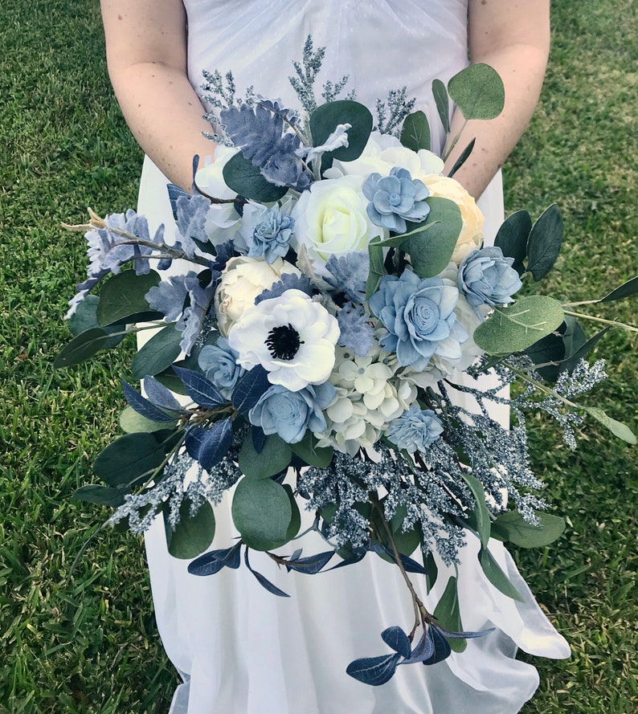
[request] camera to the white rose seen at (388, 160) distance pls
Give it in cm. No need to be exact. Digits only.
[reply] 92
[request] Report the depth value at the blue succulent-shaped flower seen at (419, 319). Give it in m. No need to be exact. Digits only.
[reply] 0.83
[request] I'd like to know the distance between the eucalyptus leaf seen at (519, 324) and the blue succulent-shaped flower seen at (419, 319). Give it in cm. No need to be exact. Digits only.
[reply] 9
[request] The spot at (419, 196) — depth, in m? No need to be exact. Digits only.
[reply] 0.84
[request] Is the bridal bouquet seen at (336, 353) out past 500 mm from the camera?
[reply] Yes
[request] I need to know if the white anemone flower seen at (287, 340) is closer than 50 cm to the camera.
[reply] No
